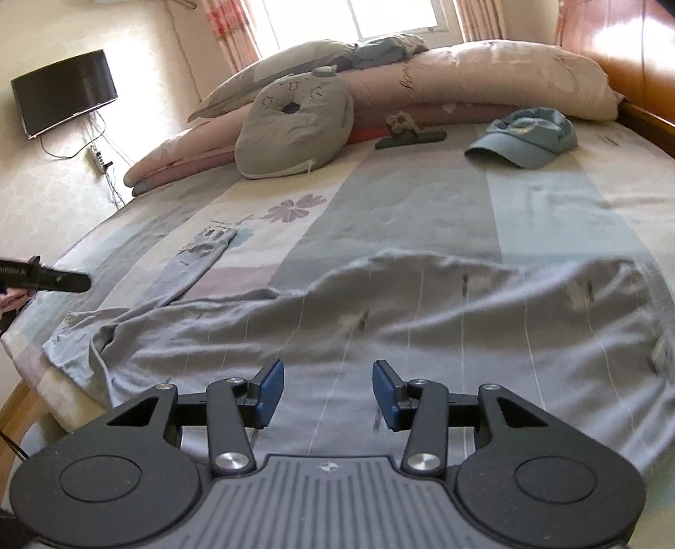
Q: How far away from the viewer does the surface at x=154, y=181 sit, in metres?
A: 1.229 m.
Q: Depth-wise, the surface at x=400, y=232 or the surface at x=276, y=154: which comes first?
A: The surface at x=400, y=232.
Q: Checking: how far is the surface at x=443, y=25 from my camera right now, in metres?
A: 1.761 m.
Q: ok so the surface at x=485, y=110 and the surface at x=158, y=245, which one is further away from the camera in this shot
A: The surface at x=485, y=110.
